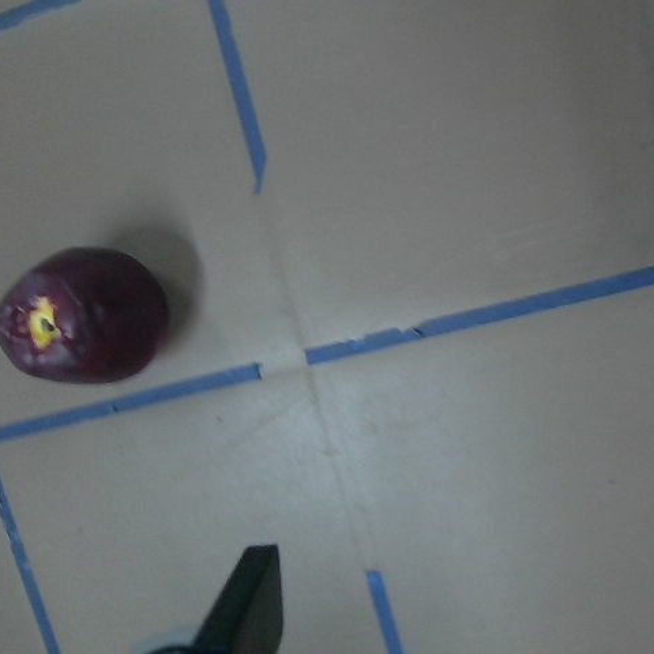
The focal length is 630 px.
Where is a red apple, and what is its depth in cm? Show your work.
Location: (85, 316)
Edge pixels: (80, 248), (80, 382)
Apparent size = 382 − 248 = 134 px
Actual size ≈ 7.2 cm
Depth = focal length × actual size / apparent size = 630 × 7.2 / 134 = 33.9 cm
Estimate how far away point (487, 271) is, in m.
0.354
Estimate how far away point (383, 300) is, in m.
0.365
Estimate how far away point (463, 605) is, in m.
0.385
